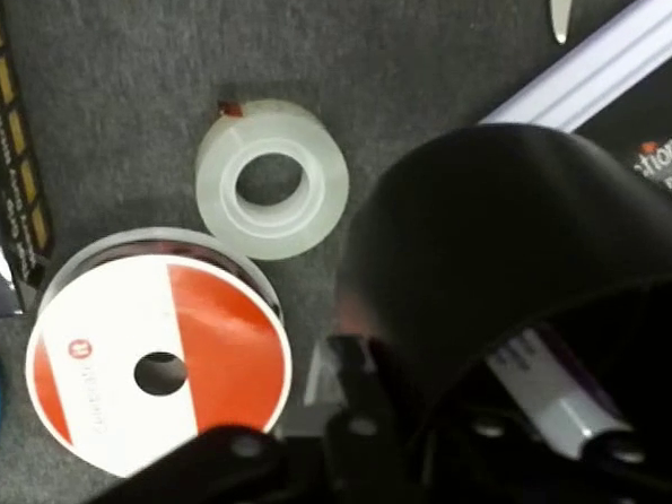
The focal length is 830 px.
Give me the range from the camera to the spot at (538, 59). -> Around 0.314 m.
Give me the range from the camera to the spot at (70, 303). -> Around 0.294 m.
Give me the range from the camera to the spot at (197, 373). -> Around 0.316 m.
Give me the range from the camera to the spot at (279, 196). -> Around 0.310 m.
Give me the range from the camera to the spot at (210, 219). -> Around 0.298 m.
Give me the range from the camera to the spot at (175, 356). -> Around 0.314 m.
